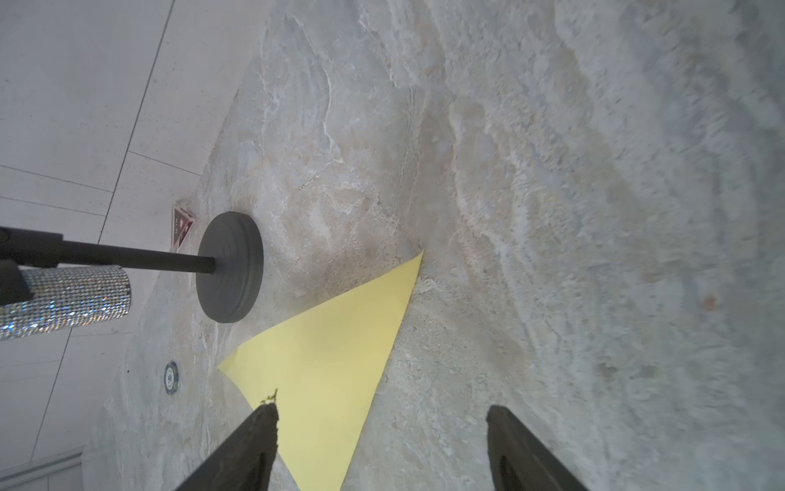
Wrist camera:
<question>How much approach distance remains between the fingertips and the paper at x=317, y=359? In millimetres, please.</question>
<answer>98 millimetres</answer>
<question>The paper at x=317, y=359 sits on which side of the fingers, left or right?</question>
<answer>left</answer>
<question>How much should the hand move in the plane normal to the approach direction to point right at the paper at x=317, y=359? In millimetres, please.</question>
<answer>left 51 millimetres, then down 73 millimetres</answer>
